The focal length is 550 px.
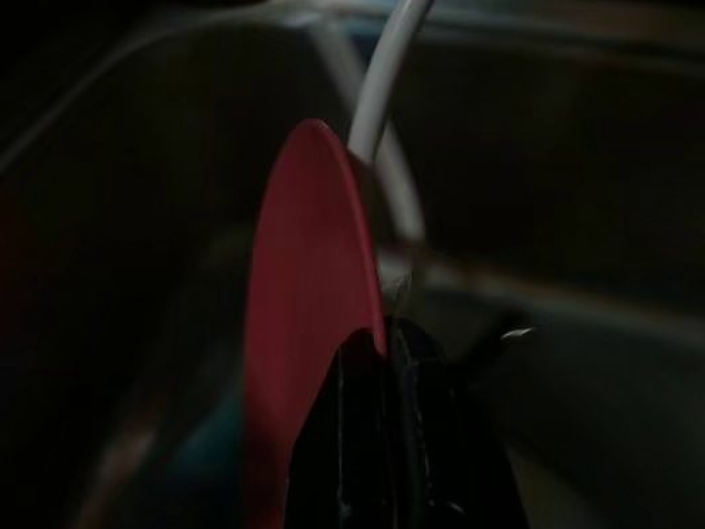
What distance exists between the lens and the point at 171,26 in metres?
0.304

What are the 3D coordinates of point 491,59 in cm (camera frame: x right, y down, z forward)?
(7.4, -10.9, 29.0)

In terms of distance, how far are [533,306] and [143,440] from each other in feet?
0.904

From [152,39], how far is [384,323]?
266 millimetres

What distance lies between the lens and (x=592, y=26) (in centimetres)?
27.1

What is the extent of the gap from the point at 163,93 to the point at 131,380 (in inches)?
7.08

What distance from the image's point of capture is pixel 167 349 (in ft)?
1.197

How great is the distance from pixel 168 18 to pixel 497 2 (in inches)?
7.17

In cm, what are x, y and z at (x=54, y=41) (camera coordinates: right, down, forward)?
(-14.7, -11.0, 26.3)

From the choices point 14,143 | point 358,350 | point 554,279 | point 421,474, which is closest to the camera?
point 421,474

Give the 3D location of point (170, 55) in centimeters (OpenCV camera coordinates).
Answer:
(-10.3, -11.8, 30.3)

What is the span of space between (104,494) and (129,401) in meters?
0.056

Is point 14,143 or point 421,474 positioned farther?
point 14,143

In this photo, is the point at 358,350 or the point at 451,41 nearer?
the point at 358,350

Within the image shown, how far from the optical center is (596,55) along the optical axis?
0.273 meters

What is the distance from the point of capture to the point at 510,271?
0.390m

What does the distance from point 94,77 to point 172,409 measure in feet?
0.656

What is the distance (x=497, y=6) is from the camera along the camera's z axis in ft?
0.936

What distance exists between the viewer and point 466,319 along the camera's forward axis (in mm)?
387

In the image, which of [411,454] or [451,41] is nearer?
[411,454]

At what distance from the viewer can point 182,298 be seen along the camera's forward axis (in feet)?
1.252

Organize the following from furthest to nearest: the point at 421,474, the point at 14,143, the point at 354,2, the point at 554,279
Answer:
the point at 554,279 > the point at 354,2 > the point at 14,143 > the point at 421,474

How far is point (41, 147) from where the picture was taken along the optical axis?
251mm
